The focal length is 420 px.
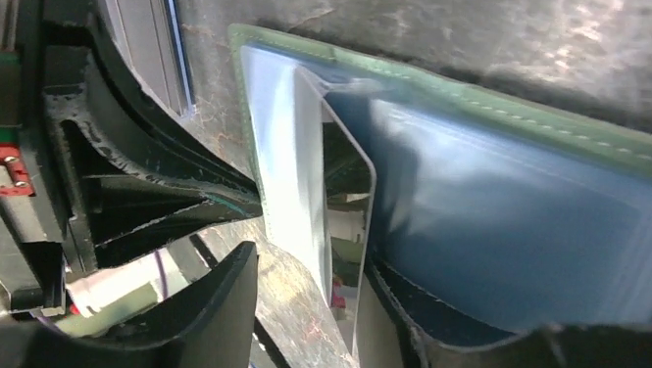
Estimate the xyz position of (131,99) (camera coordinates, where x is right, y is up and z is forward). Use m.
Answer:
(-0.064, 0.028, 0.138)

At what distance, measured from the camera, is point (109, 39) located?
0.419 feet

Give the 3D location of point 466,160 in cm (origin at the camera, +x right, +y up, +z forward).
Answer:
(3.2, 0.5, 9.9)

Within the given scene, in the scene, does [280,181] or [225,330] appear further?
[280,181]

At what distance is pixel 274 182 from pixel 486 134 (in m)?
0.100

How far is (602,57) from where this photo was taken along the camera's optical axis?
7.1cm

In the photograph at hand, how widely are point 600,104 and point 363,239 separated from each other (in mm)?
65

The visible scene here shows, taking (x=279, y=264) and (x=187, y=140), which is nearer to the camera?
(x=187, y=140)

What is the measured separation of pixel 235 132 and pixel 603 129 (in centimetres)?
16.2

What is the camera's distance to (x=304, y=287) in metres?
0.215

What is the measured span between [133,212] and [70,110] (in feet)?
0.243

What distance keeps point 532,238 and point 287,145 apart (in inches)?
3.44

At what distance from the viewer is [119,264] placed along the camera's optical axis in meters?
0.172

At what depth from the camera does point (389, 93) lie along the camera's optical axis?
0.369ft

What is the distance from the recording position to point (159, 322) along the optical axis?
0.075m

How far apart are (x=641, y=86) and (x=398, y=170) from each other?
58 millimetres

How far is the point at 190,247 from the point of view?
1.369 feet

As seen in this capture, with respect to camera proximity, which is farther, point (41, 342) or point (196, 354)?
point (196, 354)

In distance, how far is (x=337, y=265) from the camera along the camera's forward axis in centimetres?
13.1

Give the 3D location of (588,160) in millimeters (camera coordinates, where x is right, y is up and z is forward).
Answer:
(48, 4, 79)

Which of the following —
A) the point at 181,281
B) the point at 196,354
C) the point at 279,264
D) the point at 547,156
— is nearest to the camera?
the point at 196,354

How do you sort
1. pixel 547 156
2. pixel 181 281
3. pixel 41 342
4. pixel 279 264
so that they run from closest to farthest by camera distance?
1. pixel 41 342
2. pixel 547 156
3. pixel 279 264
4. pixel 181 281

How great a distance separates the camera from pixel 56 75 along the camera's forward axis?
9.9 centimetres
